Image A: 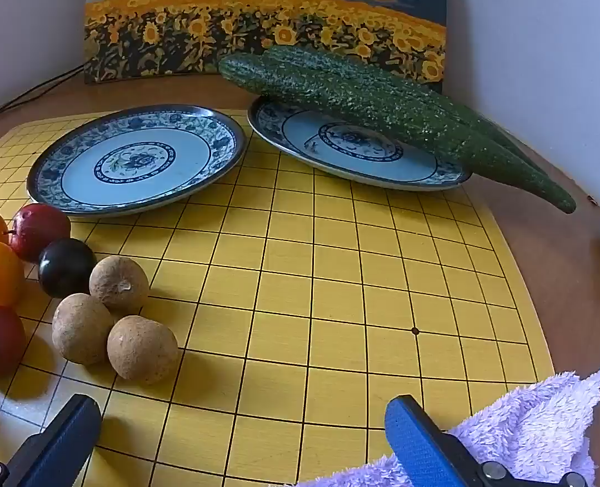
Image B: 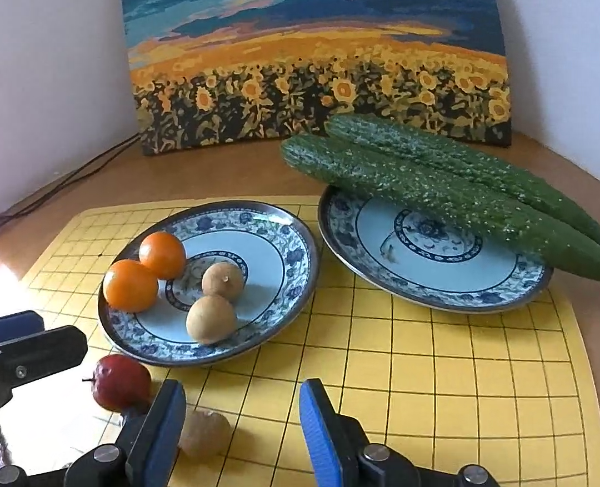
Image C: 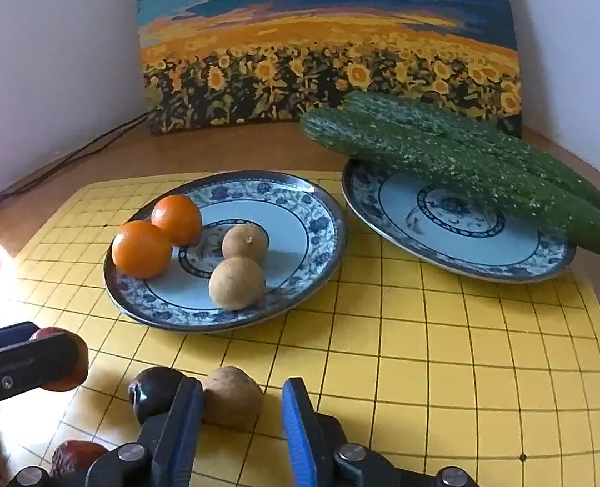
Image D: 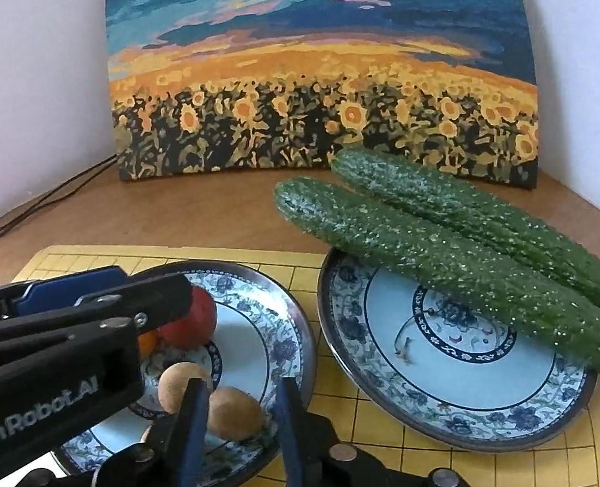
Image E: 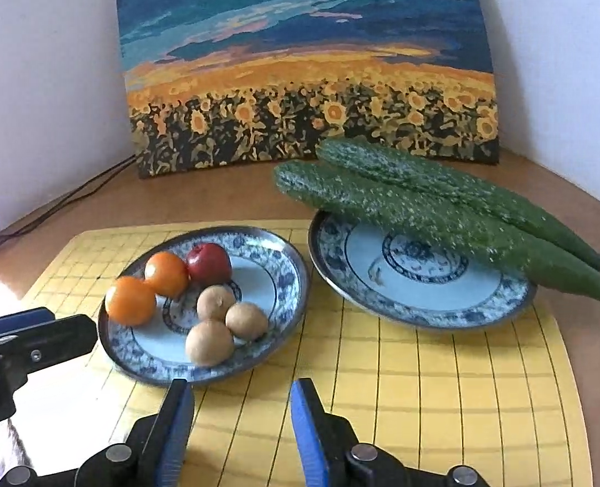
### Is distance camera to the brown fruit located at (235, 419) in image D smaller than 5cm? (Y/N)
N

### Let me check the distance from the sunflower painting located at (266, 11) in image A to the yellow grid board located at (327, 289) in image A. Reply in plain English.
It comes to 38.9cm.

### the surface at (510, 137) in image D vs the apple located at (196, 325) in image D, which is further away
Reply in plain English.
My answer is the surface at (510, 137) in image D.

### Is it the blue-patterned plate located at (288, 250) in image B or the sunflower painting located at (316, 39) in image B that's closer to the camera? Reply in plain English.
Closer: the blue-patterned plate

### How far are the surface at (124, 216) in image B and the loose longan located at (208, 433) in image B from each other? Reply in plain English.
Roughly 25.4cm in a straight line.

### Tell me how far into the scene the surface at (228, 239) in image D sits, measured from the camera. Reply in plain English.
Depth: 25.9cm.

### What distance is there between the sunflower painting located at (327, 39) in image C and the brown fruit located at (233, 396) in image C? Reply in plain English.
They're about 39.4cm apart.

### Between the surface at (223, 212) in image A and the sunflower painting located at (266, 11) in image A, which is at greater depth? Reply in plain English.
I think the sunflower painting located at (266, 11) in image A.

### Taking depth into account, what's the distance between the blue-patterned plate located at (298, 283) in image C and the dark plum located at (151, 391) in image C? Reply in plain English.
Around 9.0cm, point to point.

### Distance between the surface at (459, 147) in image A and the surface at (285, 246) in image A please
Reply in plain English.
Around 13.9cm.

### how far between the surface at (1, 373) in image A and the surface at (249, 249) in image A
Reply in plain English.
They're about 12.4cm apart.

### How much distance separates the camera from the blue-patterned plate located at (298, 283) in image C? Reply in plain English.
It's about 17.3cm away.

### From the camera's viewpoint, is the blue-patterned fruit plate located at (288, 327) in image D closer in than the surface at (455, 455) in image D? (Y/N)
N

